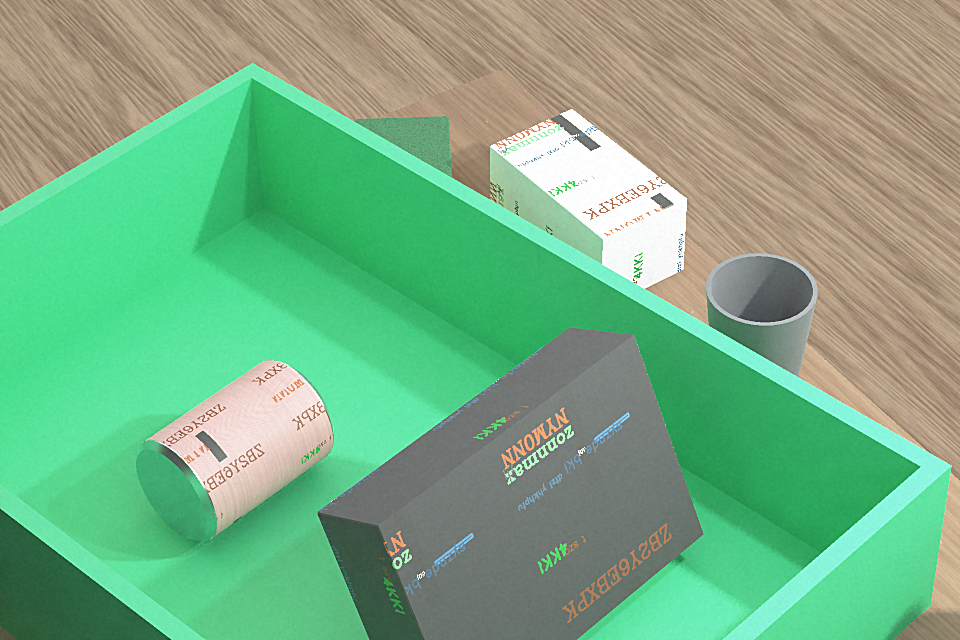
**Distance of the point at (x=872, y=295) from the lens in cm? Tell me briefly.**
From the lens, the point at (x=872, y=295) is about 315cm away.

**I'm checking: the can at (x=235, y=450) further than 280cm from the camera? True or false?**
False.

**Which one is farther, camera-wise: the point at (x=883, y=306) or the box at (x=591, y=197)? Answer in a sentence.**
Of the point at (x=883, y=306) and the box at (x=591, y=197), the more remote from the camera is the point at (x=883, y=306).

**If I'm looking through this camera, how far away is the point at (x=279, y=10) in cm? Answer in a sentence.**
In camera coordinates, the point at (x=279, y=10) has a depth of 362cm.

**Quick one: how much further out is the point at (x=60, y=440) than the point at (x=475, y=568) in cm? Answer in a sentence.**
Seen from the camera, the point at (x=60, y=440) lies further off than the point at (x=475, y=568) by about 23cm.

**Is the point at (x=0, y=310) in excess of 100cm from the lens? True or false?**
True.

**So how far is the point at (x=872, y=295) from the box at (x=591, y=197) in cm? Tell me briefly.**
Straight-line distance, the point at (x=872, y=295) to the box at (x=591, y=197): 141cm.

**Tell me the distance from the camera to the point at (x=356, y=242). Use cm. Tell me briefly.**
The point at (x=356, y=242) lies at roughly 182cm from the camera.

